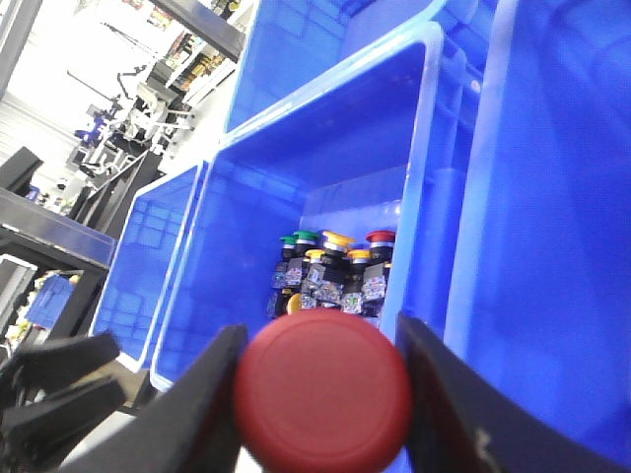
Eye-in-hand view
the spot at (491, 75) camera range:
28.8 centimeters
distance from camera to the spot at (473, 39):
36.3 centimeters
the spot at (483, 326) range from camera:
24.9 centimeters
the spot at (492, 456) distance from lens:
6.3 centimeters
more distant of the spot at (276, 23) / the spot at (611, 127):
the spot at (276, 23)
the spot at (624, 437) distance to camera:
30.9 centimeters
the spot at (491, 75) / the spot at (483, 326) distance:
14.6 centimeters
